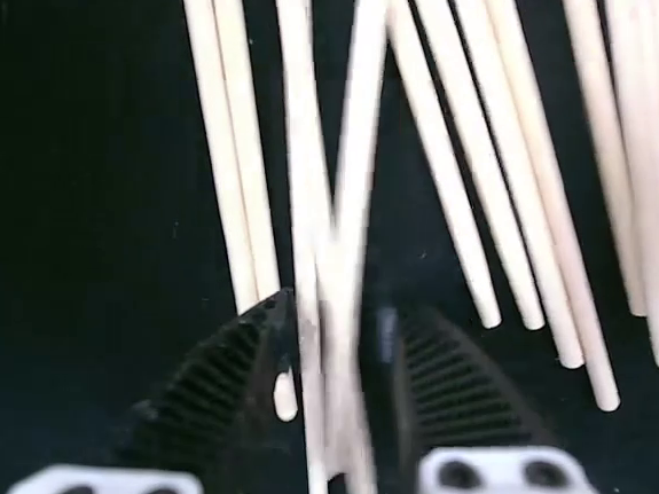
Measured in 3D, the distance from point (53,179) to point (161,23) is 0.045 metres.
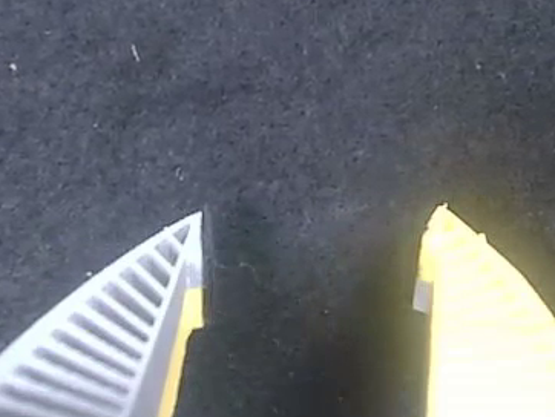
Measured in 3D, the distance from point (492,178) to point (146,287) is 0.076 metres.
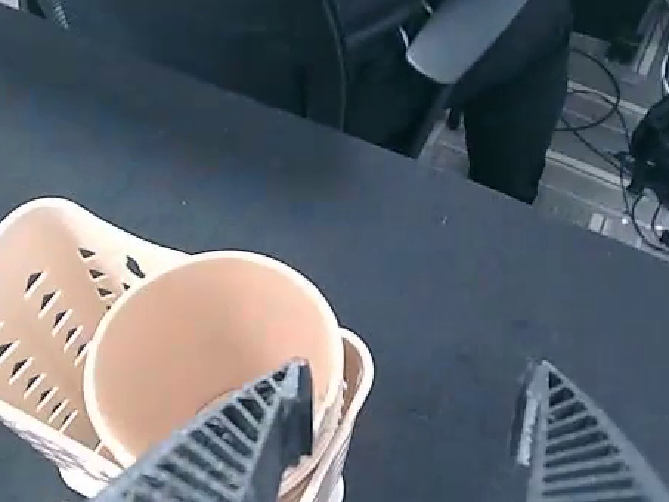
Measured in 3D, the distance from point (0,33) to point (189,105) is 0.168 metres.
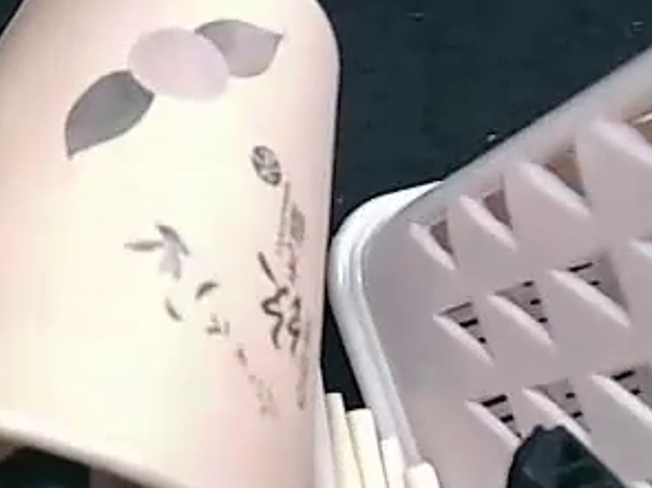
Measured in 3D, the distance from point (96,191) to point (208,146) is 0.018 metres.
